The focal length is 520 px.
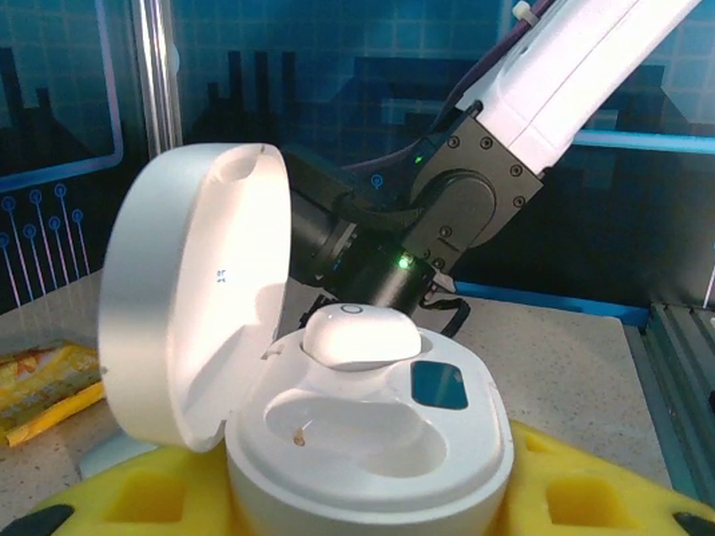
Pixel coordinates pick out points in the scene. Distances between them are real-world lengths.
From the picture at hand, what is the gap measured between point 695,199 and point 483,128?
492 mm

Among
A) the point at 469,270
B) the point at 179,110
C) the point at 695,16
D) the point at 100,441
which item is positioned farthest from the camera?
the point at 179,110

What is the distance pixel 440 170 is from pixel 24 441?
387 mm

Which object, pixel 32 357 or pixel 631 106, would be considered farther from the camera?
pixel 631 106

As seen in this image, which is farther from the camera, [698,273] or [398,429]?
[698,273]

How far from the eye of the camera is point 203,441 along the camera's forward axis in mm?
65

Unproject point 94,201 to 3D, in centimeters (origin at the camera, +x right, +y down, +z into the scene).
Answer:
(-36.9, -9.4, 72.8)

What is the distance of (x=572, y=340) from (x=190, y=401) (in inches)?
22.95

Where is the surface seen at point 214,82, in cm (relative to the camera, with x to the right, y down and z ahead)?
(-21.3, -27.8, 77.4)

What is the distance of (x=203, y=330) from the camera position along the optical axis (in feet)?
0.255

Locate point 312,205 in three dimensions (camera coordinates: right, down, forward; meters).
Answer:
(-0.026, -0.036, 0.297)

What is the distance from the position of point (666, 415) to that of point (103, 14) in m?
0.820

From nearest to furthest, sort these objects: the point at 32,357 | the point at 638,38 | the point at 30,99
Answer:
the point at 638,38 → the point at 32,357 → the point at 30,99

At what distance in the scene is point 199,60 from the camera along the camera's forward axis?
770 mm

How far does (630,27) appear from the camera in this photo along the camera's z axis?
25.6cm

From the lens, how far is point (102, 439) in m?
0.417

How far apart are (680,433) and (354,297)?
341 mm

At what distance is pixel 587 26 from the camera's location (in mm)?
256

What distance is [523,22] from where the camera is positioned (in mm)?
286

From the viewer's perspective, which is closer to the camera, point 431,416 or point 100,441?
point 431,416

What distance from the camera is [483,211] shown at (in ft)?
0.893

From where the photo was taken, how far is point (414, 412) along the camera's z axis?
0.070m
